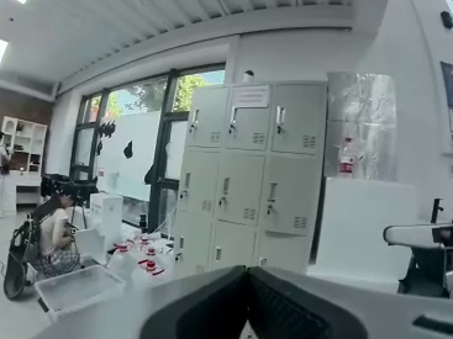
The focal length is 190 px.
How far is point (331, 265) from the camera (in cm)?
87.4
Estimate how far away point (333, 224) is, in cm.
88.4
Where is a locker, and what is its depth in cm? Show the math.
Position in the image: (241, 171)
Endpoints: (234, 222), (243, 153)
Size in the image = √((243 − 234)² + (222 − 153)²) = 70 px
True size ≈ 41.9 cm
Depth = focal length × true size ÷ size in the image = 190 × 41.9 ÷ 70 = 113.7 cm
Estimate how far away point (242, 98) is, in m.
1.121
